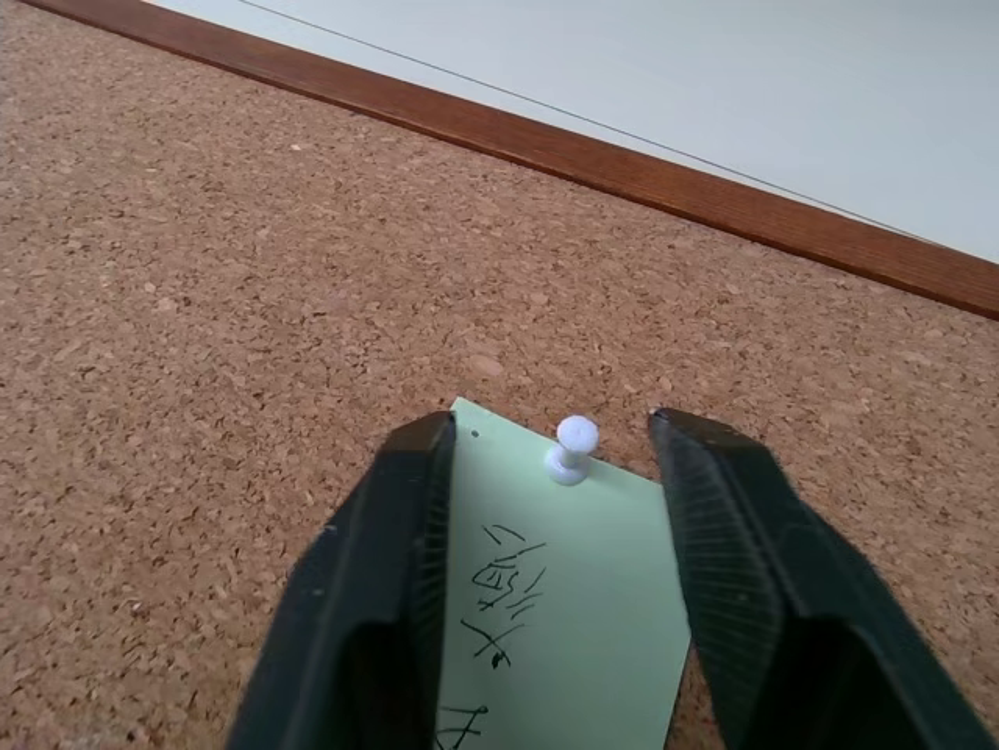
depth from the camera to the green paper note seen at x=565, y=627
9 cm
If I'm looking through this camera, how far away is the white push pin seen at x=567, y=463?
10 cm
